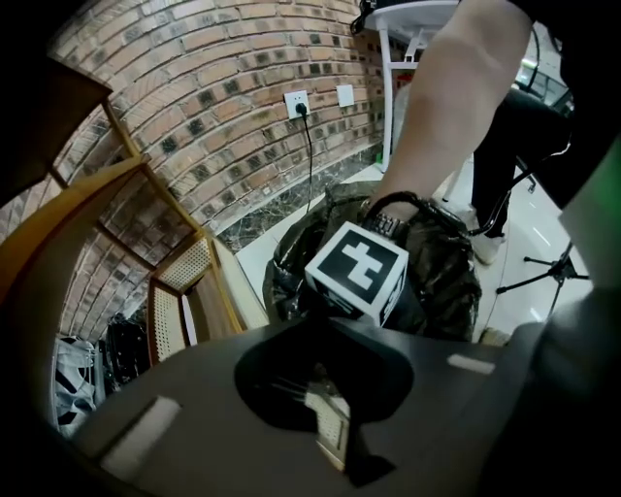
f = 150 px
- the spot at pixel (328, 158) depth value: 60.5 cm
- larger camera distance the spot at pixel (280, 301) or the spot at pixel (229, 223): the spot at pixel (229, 223)
- viewer distance to the spot at pixel (396, 256): 10.8 cm
- the spot at pixel (269, 177) range from camera: 49.9 cm
- estimated depth of the spot at pixel (322, 162): 59.9 cm
- the spot at pixel (229, 223) to the spot at pixel (280, 301) straight line: 46.7 cm
- estimated depth of the spot at pixel (201, 139): 29.4 cm
